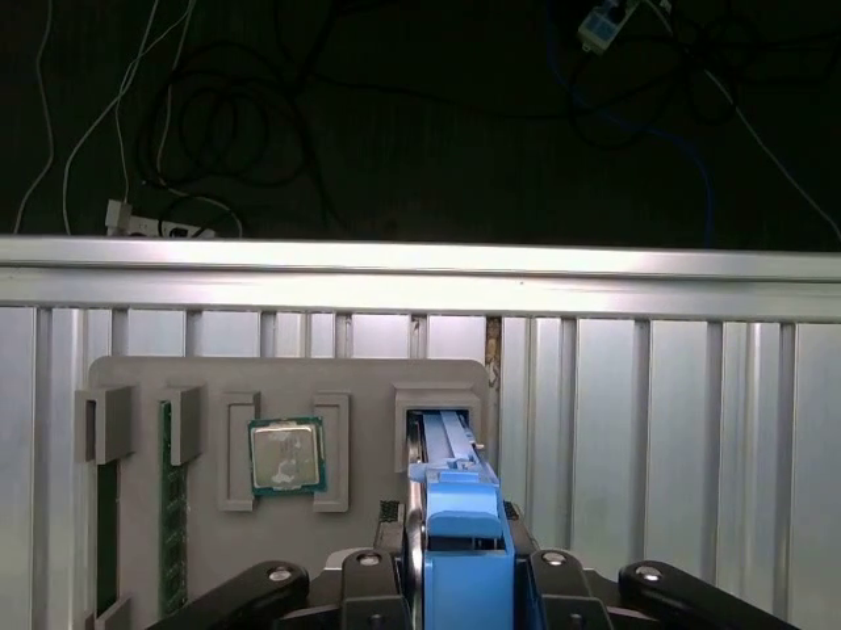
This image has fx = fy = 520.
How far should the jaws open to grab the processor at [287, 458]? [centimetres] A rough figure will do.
4 centimetres.
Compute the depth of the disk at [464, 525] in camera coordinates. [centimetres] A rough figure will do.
12 centimetres.
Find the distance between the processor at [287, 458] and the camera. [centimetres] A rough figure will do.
25 centimetres.
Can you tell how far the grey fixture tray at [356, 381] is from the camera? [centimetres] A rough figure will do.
27 centimetres.
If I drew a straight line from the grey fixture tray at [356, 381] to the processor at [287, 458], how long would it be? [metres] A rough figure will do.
0.05 metres.
